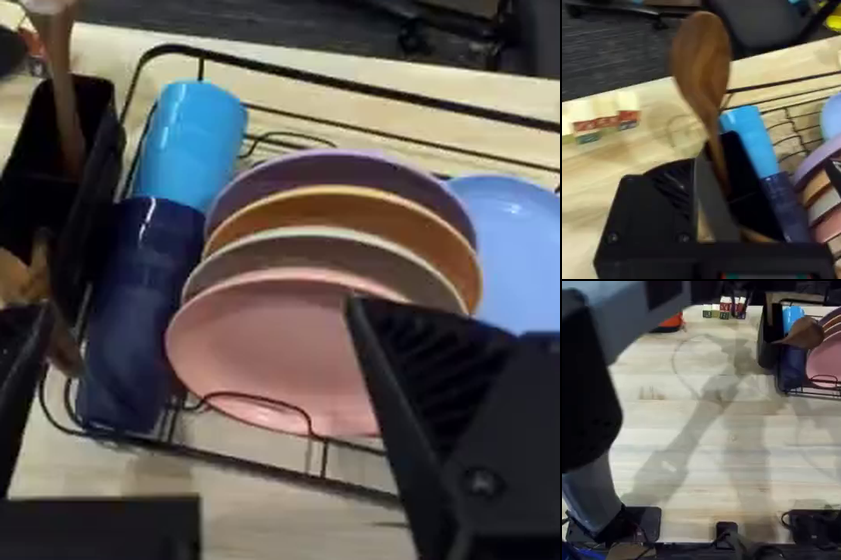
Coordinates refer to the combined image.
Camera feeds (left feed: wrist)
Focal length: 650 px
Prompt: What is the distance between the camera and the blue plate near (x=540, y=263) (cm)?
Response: 55.1 cm

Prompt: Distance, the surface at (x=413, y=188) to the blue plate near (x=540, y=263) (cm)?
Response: 21.4 cm

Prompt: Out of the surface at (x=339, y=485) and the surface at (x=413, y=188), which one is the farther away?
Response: the surface at (x=339, y=485)

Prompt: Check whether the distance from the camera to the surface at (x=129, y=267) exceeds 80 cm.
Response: nope

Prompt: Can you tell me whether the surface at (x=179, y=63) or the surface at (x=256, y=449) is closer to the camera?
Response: the surface at (x=256, y=449)

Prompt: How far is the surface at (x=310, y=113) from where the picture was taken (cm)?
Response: 60.2 cm

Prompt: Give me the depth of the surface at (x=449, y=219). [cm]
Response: 40.5 cm

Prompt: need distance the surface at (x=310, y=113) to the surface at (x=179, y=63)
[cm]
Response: 13.1 cm

